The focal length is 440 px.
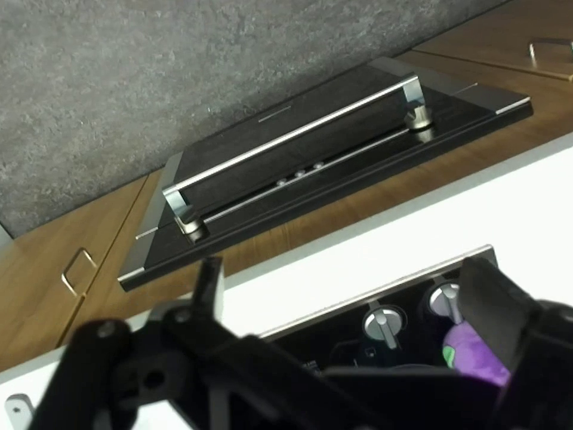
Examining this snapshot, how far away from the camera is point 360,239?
0.453 m

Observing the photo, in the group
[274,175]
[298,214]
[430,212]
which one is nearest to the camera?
[430,212]

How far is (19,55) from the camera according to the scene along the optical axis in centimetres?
115.3

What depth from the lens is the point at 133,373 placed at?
108mm

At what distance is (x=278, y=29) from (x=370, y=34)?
0.807 ft

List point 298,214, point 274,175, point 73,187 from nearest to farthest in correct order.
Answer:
point 298,214, point 274,175, point 73,187

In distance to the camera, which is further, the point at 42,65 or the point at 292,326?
the point at 42,65

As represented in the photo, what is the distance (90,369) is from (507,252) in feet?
1.536

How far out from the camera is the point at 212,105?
125.7cm

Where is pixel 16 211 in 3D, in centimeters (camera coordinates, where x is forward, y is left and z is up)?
(132.6, 85.3, 1.0)

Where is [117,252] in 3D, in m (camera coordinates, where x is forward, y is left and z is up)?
(0.770, 0.305, -0.067)

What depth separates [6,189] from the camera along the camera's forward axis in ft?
4.242

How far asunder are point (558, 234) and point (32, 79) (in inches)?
50.47

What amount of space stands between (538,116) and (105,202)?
1.025 metres

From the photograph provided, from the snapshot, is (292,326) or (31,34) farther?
(31,34)

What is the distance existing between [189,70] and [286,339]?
0.943m

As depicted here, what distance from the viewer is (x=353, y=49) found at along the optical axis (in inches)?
47.56

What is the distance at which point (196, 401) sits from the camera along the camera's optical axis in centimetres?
11.0

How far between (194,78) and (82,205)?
1.779ft

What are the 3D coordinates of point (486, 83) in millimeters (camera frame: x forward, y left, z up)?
(687, -300, 198)

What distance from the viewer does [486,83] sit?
0.684 meters

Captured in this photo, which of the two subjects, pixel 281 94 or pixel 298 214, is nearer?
pixel 298 214

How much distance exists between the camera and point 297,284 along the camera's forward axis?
1.538ft
